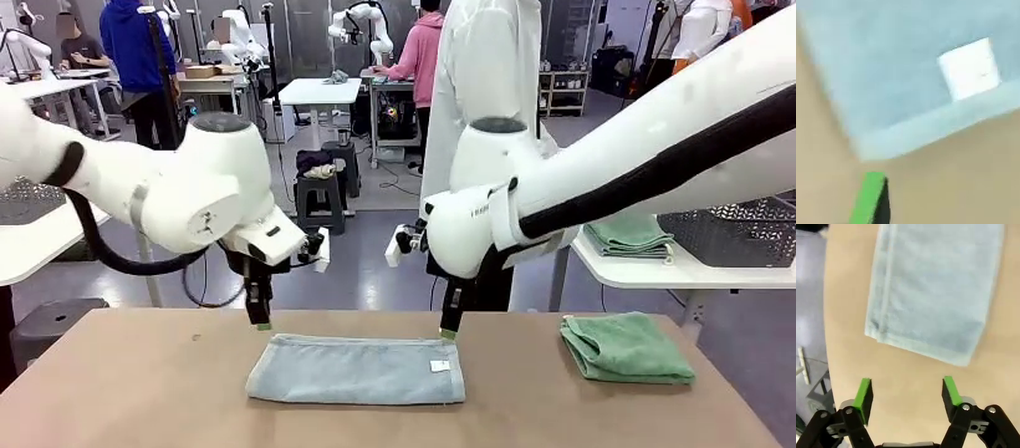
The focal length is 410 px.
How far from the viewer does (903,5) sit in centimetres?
25.0

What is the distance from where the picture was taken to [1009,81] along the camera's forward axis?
0.885 ft

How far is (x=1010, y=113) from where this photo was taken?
0.280 m

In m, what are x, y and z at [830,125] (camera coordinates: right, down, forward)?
(-0.053, 0.009, 0.273)

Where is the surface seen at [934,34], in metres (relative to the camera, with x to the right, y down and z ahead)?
(0.017, -0.049, 0.257)

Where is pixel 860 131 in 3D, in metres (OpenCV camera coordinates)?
(-0.032, 0.013, 0.275)

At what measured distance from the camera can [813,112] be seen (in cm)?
27.0

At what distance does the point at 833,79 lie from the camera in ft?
0.863

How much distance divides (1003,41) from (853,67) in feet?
0.326

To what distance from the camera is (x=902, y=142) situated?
27.8cm

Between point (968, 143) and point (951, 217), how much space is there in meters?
0.062

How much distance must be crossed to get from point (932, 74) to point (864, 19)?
0.187 feet

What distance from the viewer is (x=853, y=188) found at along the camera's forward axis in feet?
0.951

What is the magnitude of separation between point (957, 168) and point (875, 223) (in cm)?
17.2

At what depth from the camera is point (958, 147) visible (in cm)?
28.5

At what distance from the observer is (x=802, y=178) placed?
0.935 feet

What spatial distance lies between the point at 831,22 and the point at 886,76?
50mm

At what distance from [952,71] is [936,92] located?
0.71 inches
